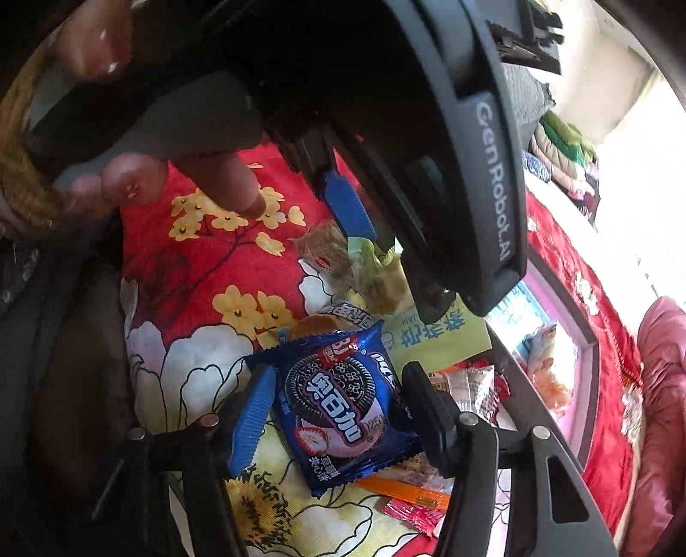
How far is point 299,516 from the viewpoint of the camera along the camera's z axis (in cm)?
8.3

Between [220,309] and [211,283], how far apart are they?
16mm

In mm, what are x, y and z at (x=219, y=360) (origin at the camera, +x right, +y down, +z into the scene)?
(-57, 28, 113)

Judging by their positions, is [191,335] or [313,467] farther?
[191,335]

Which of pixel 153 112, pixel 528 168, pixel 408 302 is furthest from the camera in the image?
pixel 528 168

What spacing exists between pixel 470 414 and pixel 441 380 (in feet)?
0.162

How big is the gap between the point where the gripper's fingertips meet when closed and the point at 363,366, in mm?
25

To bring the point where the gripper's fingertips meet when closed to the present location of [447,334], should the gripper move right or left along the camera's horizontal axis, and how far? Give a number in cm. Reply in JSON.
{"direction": "right", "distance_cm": 5.3}

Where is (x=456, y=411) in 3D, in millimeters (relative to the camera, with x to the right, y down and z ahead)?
(39, 38, 77)

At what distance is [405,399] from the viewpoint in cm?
10.0

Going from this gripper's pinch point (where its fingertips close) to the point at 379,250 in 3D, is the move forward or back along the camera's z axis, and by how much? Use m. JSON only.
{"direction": "forward", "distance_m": 0.034}

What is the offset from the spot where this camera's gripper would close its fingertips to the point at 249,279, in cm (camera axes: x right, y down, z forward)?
(-5.2, -4.8, 1.4)

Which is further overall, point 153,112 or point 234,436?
point 234,436

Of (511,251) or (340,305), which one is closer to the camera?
(511,251)

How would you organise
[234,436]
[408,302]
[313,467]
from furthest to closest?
[408,302] → [313,467] → [234,436]

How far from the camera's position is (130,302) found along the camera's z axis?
0.125 meters

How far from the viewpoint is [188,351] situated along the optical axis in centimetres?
11.0

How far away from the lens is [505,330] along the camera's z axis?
7.85 inches

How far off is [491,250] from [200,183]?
8.4 cm

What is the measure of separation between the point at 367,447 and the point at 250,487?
0.053 meters

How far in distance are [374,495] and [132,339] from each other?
153mm

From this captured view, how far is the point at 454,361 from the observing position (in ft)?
0.389

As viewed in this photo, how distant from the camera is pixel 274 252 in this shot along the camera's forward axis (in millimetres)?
162

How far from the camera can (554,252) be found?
0.359 m

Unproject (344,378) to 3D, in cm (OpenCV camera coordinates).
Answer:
(0.2, 3.3, 10.6)

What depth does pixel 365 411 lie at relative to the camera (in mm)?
98

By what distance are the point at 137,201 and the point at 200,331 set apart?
0.079 metres
